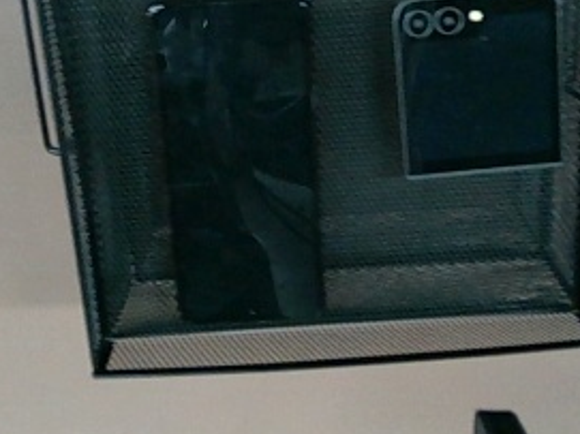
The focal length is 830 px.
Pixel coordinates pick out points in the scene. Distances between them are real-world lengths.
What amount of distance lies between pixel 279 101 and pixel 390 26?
6.0 centimetres

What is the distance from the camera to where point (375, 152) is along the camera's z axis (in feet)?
1.260

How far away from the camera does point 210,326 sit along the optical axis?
417mm

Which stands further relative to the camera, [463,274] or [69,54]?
[463,274]

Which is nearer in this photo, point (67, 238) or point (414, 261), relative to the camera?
point (414, 261)

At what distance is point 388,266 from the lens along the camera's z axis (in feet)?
1.611

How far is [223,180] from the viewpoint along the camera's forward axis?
1.247ft

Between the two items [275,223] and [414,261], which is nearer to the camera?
[275,223]

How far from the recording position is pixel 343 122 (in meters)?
0.378

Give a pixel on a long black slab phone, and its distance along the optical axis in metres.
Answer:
[236, 159], 0.376 metres

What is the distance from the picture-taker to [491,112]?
0.365 m

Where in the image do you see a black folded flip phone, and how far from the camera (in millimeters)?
(478, 84), 360 millimeters

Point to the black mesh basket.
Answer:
(319, 351)

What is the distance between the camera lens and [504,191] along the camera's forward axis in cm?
51.9

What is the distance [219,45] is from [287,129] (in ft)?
0.158

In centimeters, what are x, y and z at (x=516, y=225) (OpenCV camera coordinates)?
(13.9, 0.4, 51.1)

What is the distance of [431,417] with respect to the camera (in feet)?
1.951

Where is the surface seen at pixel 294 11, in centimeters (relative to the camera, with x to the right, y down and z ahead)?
(0.2, -8.9, 35.2)

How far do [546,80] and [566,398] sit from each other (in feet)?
1.004

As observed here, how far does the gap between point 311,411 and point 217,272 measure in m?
0.228
